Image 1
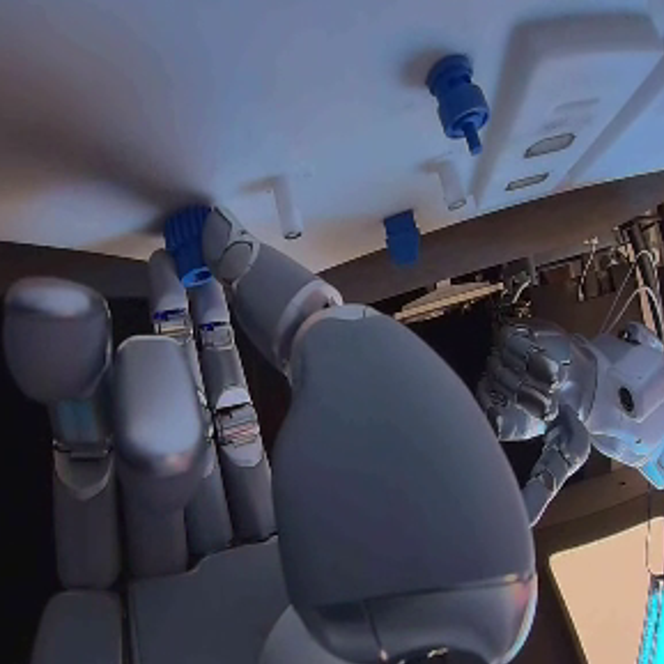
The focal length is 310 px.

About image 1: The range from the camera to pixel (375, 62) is 6.8 centimetres.
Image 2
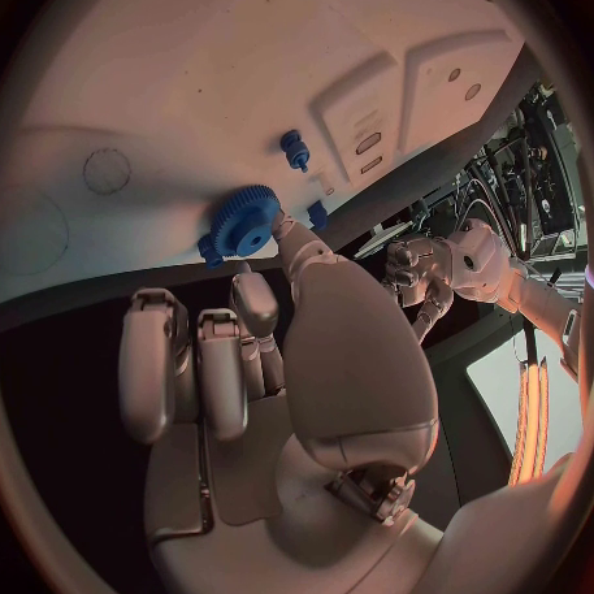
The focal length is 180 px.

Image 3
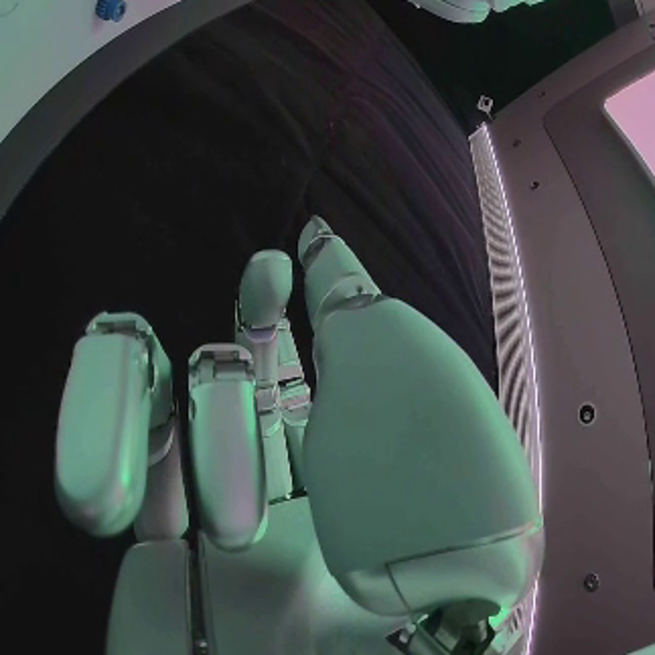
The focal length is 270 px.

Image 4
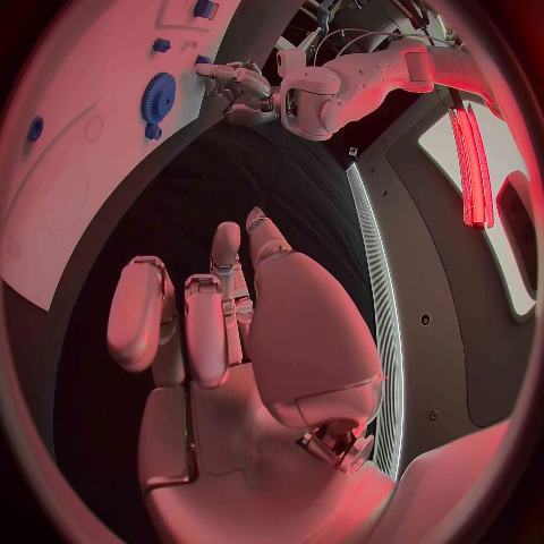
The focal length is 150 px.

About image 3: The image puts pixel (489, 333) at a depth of 149.2 centimetres.
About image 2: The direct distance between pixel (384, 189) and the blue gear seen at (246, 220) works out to 24.3 centimetres.
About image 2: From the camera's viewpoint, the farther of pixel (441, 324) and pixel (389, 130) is pixel (441, 324).
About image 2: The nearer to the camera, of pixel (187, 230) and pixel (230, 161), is pixel (230, 161).
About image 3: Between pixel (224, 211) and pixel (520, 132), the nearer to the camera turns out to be pixel (224, 211).
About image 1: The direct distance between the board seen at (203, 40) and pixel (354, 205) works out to 11.0 centimetres.
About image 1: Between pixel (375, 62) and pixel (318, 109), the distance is 1.9 centimetres.
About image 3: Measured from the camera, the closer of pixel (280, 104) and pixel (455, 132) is pixel (280, 104).
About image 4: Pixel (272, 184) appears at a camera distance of 107.9 centimetres.
